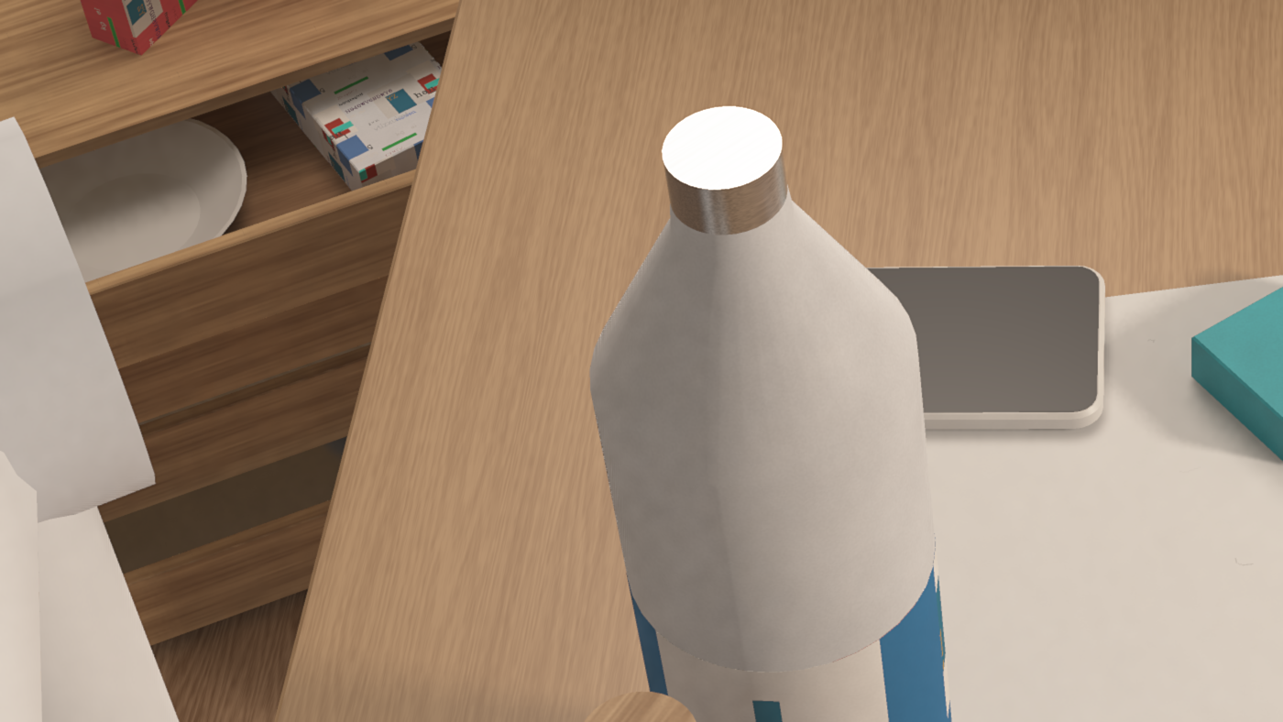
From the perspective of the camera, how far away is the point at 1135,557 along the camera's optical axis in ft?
3.627

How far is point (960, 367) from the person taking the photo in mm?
1164

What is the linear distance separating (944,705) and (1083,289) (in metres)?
0.268

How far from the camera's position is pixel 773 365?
0.829 meters

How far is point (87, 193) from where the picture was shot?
6.969 ft

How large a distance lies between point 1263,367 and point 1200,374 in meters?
0.029

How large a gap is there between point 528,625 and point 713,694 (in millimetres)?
216

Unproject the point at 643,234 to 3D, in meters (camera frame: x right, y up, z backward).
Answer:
(0.001, 0.048, -1.244)

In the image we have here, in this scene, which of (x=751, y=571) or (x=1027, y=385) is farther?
(x=1027, y=385)

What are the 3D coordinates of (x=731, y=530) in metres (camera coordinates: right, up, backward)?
(0.024, -0.044, -0.853)

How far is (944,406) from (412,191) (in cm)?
24.6

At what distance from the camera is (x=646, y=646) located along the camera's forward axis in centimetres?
92.8

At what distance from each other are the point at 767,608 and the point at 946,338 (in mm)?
318

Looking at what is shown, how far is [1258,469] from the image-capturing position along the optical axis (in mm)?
1126

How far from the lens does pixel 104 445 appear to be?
66.4 cm

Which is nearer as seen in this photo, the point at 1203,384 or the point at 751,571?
the point at 751,571

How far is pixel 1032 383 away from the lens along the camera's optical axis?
115.5 centimetres

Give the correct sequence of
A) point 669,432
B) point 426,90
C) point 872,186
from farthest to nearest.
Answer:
point 426,90 > point 872,186 > point 669,432

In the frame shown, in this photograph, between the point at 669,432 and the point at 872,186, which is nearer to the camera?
the point at 669,432

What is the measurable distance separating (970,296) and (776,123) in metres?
0.131

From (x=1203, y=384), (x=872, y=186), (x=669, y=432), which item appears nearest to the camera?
(x=669, y=432)

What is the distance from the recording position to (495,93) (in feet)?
4.297

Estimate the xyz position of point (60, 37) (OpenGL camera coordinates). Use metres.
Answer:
(-0.378, 0.211, -2.122)
